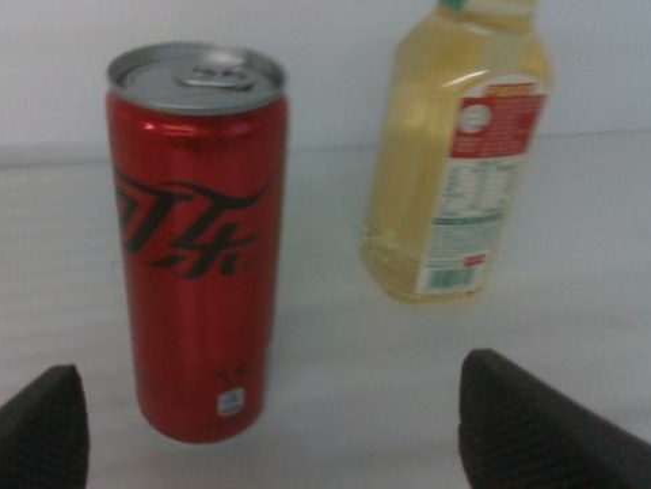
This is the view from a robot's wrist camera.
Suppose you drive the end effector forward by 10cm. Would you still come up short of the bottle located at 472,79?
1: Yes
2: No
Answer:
1
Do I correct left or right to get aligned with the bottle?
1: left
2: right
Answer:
2
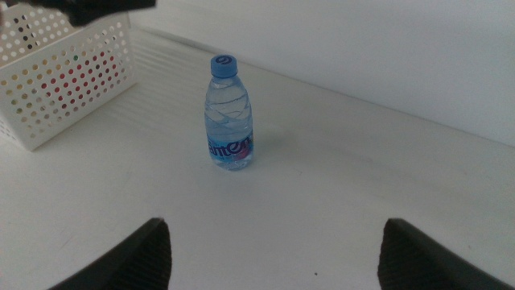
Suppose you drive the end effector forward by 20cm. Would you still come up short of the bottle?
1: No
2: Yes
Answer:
2
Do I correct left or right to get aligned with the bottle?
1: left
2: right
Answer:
1
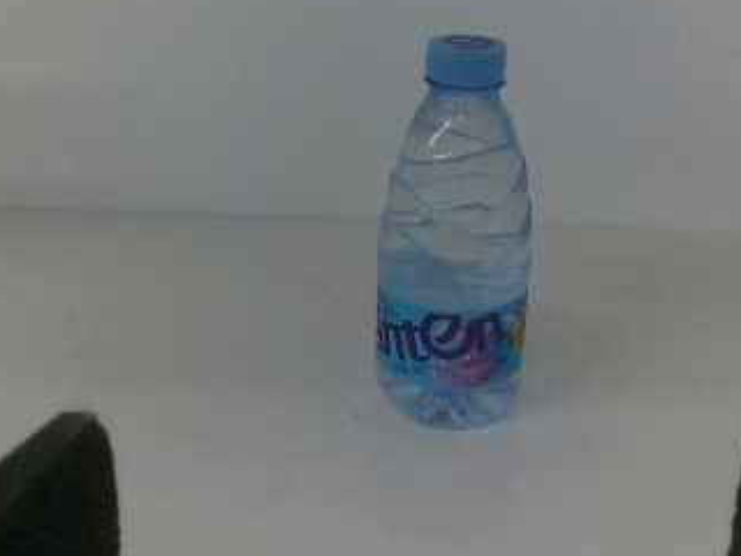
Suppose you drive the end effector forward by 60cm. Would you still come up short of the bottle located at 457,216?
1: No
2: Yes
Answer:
1
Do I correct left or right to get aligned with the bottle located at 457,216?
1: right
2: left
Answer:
1
